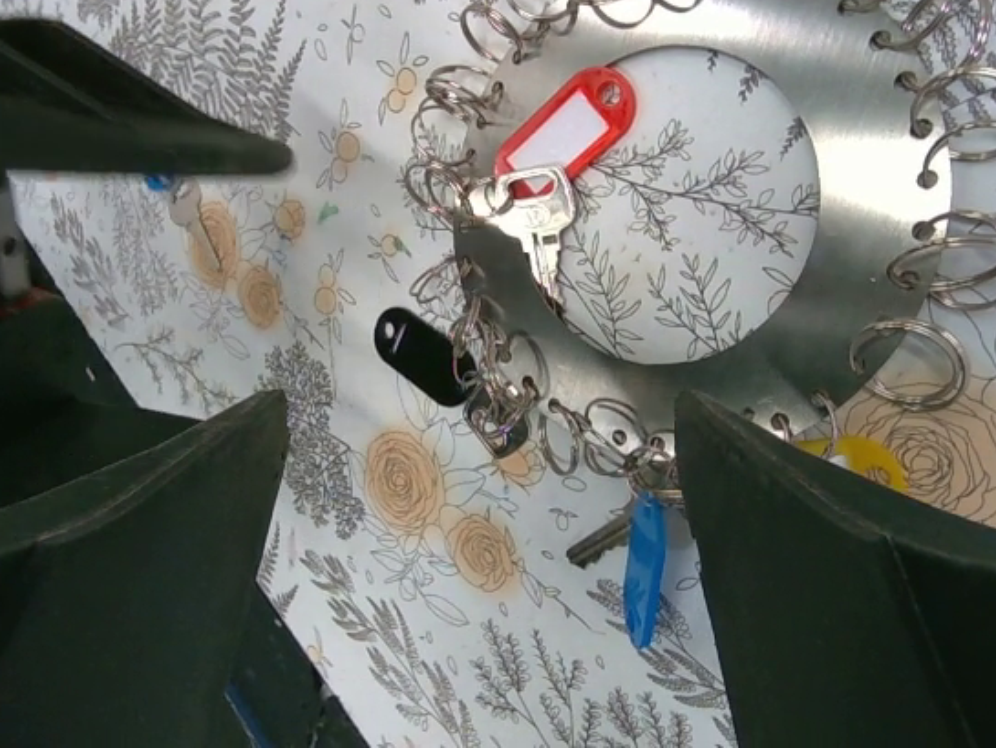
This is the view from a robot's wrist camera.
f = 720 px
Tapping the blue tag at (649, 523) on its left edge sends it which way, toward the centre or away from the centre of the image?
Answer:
away from the centre
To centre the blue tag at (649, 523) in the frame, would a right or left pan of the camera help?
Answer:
right
